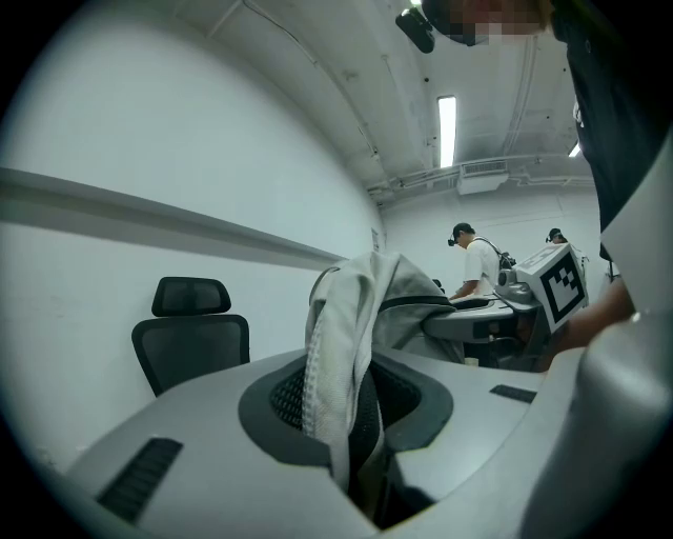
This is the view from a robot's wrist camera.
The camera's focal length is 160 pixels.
Point (x=399, y=234) has a depth from the camera of 3.5 m.
The estimated depth of point (x=321, y=201) from the camera is 1.5 m.
Point (x=398, y=236) sits 3.5 m from the camera.
The depth at point (x=436, y=197) is 3.1 m.
The distance between the camera and point (x=406, y=193) comes out to 3.3 m.
Point (x=361, y=194) sits 2.6 m from the camera.
